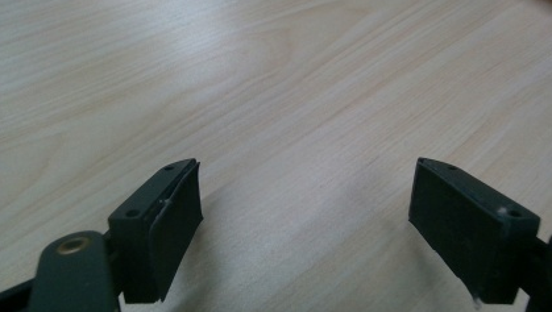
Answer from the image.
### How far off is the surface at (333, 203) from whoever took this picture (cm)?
~11.8 centimetres

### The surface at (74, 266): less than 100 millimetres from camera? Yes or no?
yes

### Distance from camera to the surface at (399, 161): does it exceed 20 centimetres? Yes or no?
no

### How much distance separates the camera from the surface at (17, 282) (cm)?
~9.5 centimetres

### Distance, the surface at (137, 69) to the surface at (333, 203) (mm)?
~118 millimetres

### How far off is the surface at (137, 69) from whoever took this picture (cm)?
~14.6 centimetres

